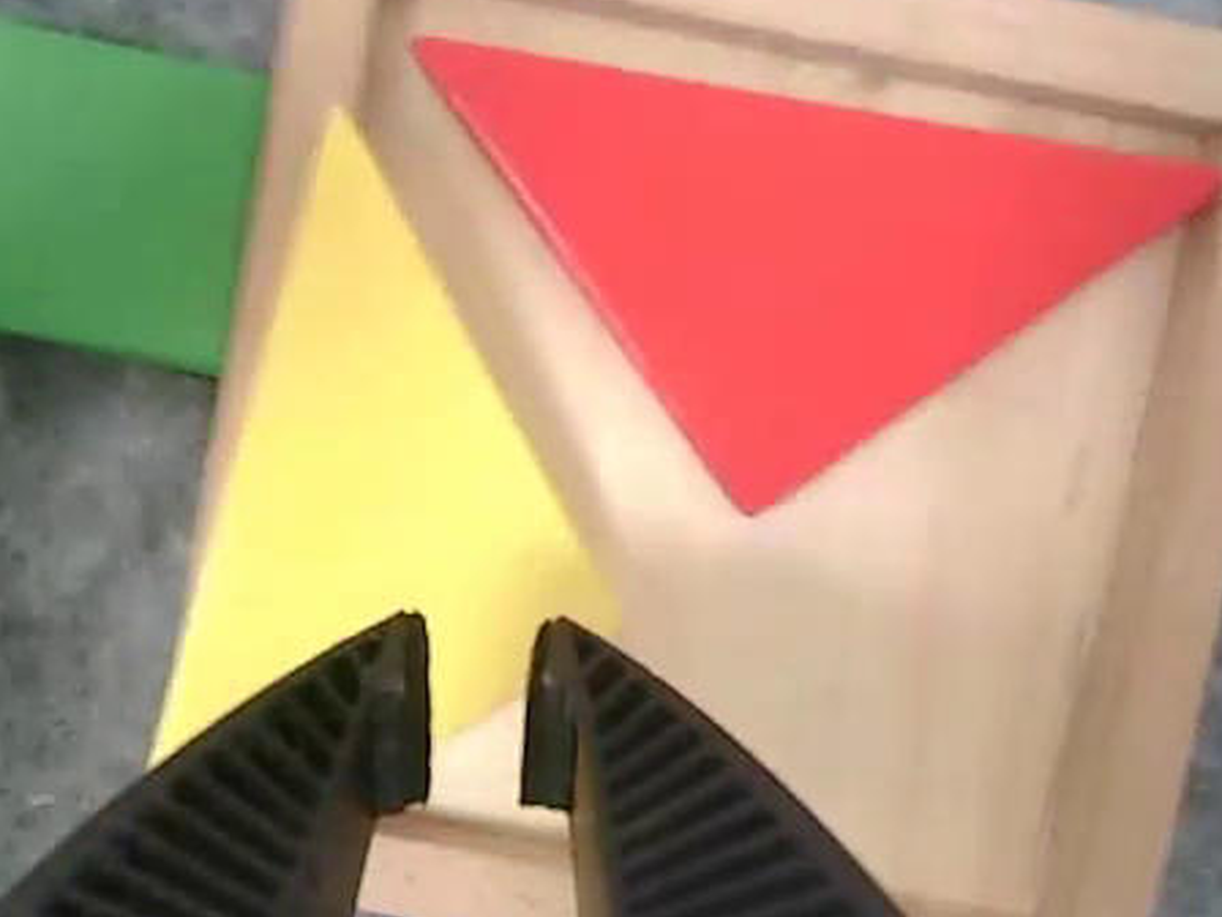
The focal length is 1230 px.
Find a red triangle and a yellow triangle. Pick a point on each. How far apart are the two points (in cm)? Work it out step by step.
Red triangle: pixel (792, 257), depth ≈ 14.4 cm
Yellow triangle: pixel (369, 462), depth ≈ 14.1 cm
Gap in the image plane ≈ 5.5 cm
Depth gap = 14.4 - 14.1 = 0.3 cm
Straight-line distance = √(gap in the image plane² + depth gap²) = √(5.5² + 0.3²) = 5.5 cm
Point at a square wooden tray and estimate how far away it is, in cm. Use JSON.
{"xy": [1146, 489], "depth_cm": 15.1}
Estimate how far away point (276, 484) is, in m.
0.140
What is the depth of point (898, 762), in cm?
15.6
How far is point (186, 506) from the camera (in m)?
0.155
